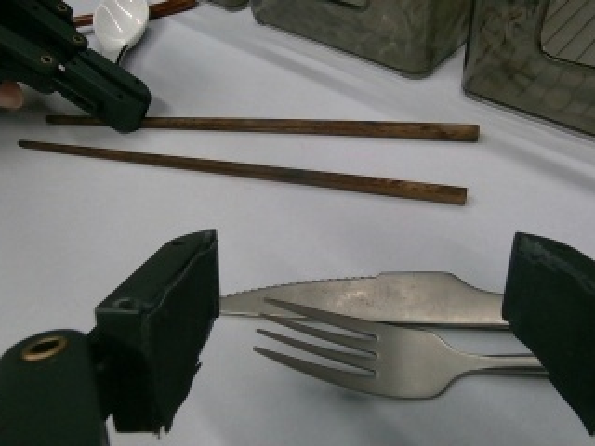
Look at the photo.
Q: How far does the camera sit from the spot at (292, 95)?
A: 231 millimetres.
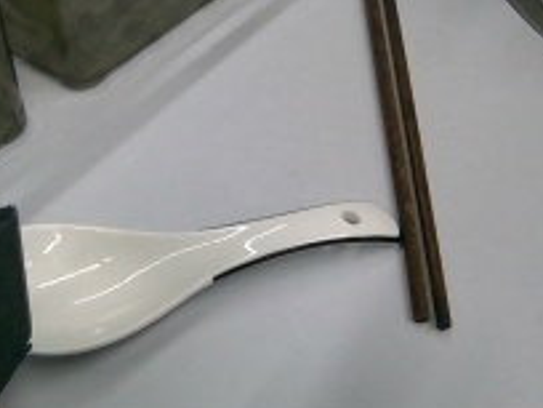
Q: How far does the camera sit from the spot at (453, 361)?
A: 175 millimetres.
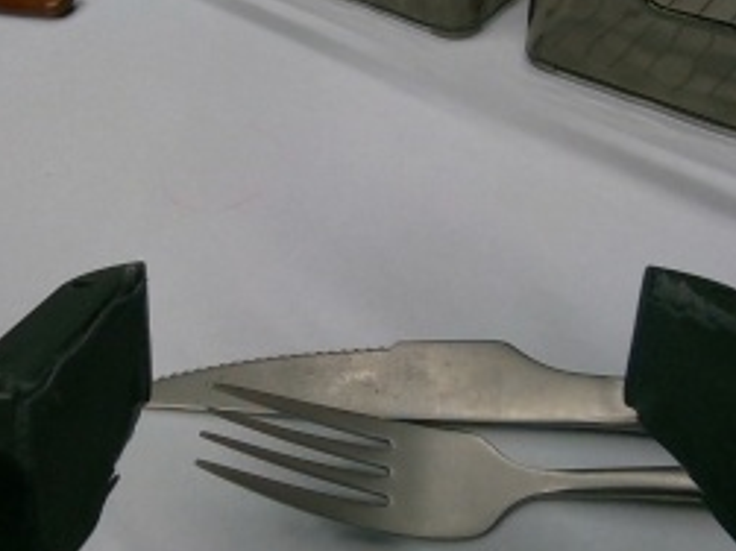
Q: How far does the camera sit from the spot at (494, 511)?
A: 129 millimetres.
